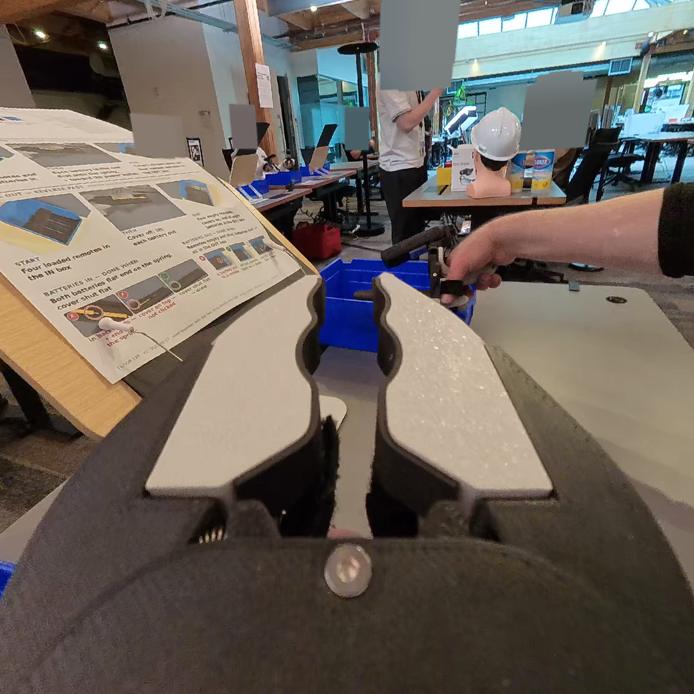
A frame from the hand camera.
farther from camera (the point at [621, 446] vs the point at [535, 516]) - the point at [621, 446]
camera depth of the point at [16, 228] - 28.8 cm
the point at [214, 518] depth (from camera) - 6.5 cm
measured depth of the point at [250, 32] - 373.8 cm
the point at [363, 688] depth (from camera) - 4.4 cm
